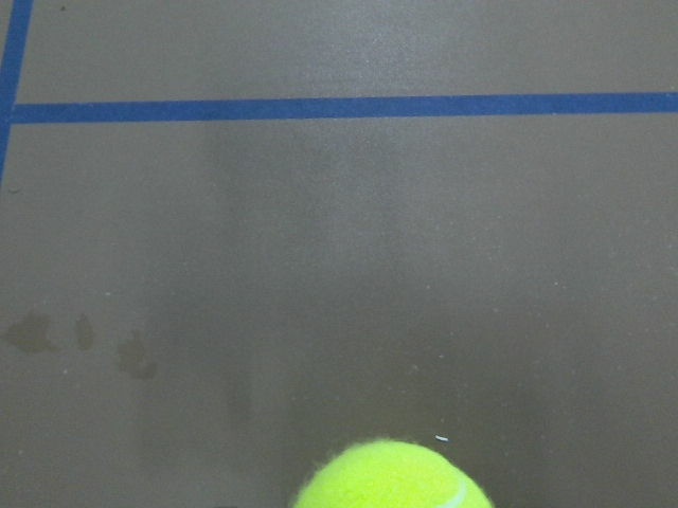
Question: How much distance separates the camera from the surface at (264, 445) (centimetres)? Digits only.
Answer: 19.2

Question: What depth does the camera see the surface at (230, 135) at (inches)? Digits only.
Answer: 8.8

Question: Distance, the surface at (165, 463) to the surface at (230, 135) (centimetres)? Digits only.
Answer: 14.0

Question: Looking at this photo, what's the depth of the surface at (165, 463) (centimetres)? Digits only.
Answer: 19.1

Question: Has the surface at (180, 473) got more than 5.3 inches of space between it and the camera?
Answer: Yes.

